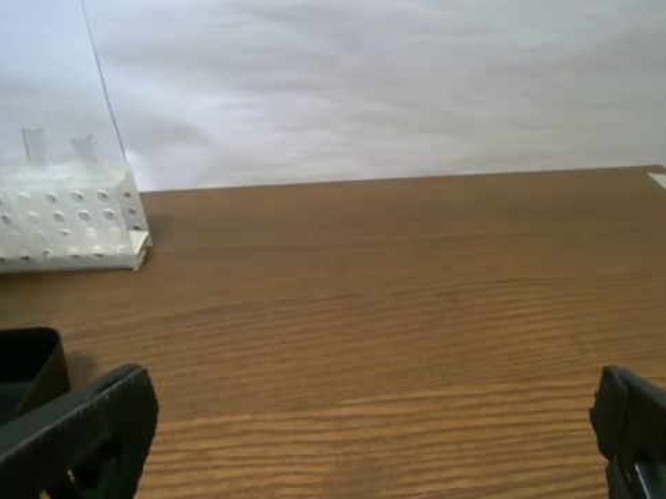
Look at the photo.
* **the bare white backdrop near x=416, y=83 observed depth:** 0.573m
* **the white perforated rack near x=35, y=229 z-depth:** 0.442m
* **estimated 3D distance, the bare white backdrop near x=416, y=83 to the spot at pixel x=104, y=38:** 0.364m
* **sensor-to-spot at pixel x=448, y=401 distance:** 0.303m
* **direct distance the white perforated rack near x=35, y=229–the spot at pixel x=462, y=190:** 0.478m
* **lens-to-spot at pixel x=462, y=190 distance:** 0.598m
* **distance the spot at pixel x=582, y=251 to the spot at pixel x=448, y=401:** 0.261m
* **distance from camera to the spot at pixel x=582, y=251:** 0.457m
